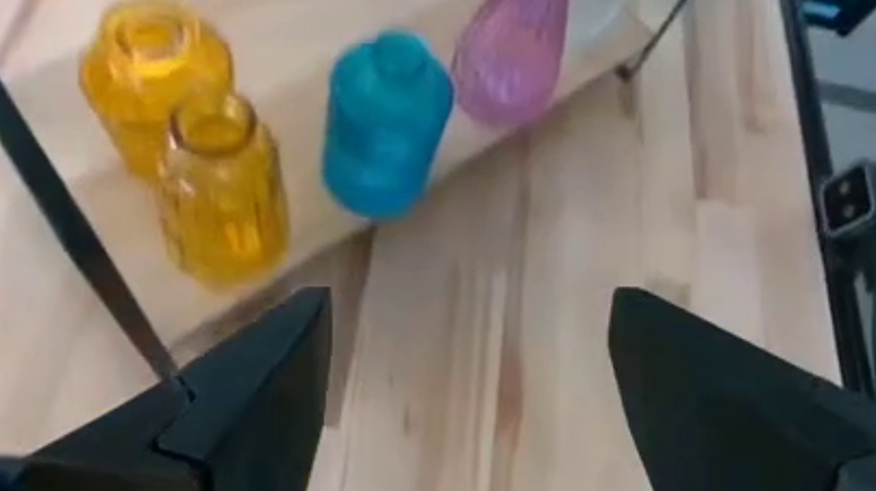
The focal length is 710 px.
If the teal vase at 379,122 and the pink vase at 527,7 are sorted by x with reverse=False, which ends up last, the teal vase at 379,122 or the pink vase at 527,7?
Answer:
The pink vase
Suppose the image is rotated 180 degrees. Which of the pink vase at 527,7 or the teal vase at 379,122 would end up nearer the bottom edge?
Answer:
The pink vase
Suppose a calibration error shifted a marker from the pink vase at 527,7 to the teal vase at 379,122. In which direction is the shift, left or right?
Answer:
Left
